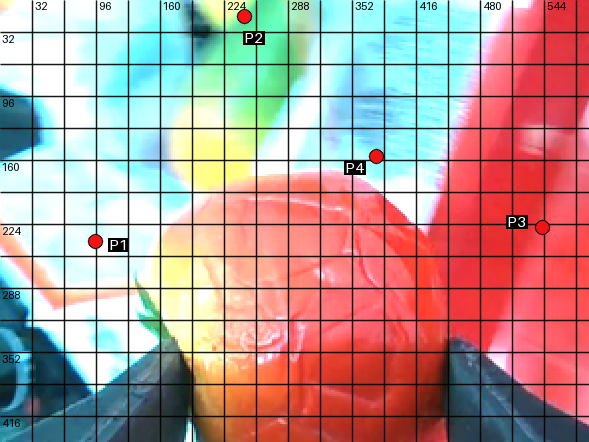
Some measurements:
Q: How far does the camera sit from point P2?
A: Point P2 has a depth from the camera of 32.3 centimetres.
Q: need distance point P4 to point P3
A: The distance separating point P4 and point P3 is roughly 9.7 centimetres.
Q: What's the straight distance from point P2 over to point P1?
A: Point P2 and point P1 are 23.9 centimetres apart.
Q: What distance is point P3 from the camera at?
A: The z-distance from the camera to point P3 is 28.6 centimetres.
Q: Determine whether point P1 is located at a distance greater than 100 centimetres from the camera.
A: no
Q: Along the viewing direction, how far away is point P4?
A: In camera coordinates, point P4 has a depth of 35.1 centimetres.
